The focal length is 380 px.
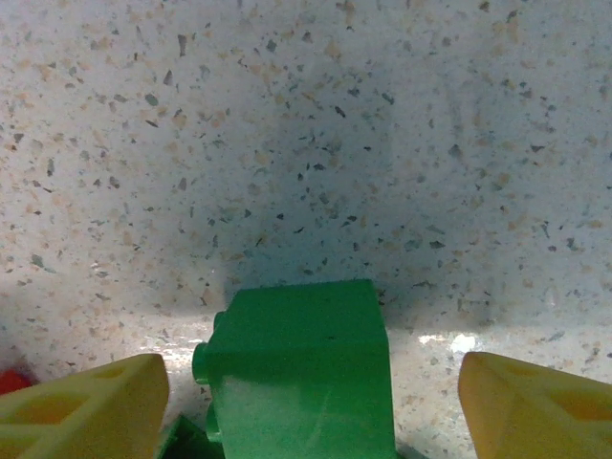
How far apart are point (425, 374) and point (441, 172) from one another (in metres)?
0.06

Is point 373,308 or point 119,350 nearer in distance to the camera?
point 373,308

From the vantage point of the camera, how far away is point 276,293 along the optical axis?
10.3cm

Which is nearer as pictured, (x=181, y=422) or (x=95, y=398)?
(x=95, y=398)

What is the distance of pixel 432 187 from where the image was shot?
0.10 metres

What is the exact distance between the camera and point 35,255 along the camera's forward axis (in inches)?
4.24

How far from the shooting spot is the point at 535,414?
2.42 inches

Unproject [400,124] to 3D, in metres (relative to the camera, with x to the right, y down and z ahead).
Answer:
(0.023, -0.027, 0.092)

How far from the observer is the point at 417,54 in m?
0.09

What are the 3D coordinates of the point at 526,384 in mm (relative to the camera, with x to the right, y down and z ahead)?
(42, 29, 71)

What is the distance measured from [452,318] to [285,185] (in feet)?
0.20

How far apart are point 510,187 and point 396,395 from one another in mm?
68

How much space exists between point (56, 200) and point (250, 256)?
0.06 m

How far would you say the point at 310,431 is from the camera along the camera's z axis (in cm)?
8.4

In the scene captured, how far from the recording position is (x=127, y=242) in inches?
4.13

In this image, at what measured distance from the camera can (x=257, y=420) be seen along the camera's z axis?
0.275ft

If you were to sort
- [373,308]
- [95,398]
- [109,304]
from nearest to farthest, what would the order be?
[95,398]
[373,308]
[109,304]

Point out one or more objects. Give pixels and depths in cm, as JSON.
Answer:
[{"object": "green brick", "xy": [301, 368], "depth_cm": 7.9}]
